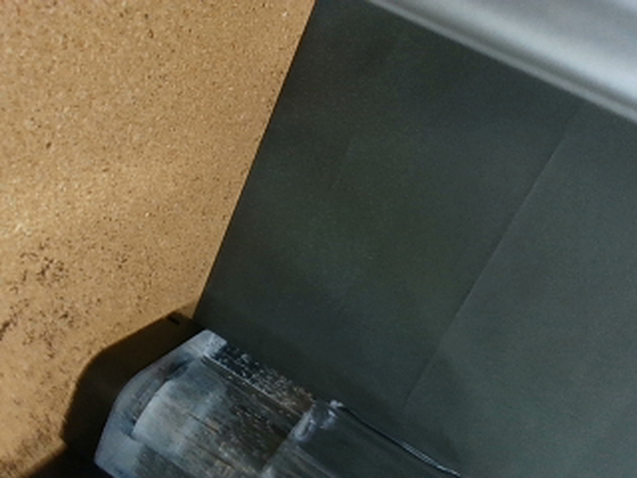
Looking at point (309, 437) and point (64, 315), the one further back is point (309, 437).
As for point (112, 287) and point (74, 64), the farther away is point (112, 287).
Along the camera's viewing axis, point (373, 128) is 43.9 cm out.
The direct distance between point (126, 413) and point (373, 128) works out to 25.9 cm.
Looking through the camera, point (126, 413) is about 40.7 cm away.
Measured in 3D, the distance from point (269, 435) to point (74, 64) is 28.0 cm.
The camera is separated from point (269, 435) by 42.9 cm.
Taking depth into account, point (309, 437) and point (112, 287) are 19.2 cm apart.
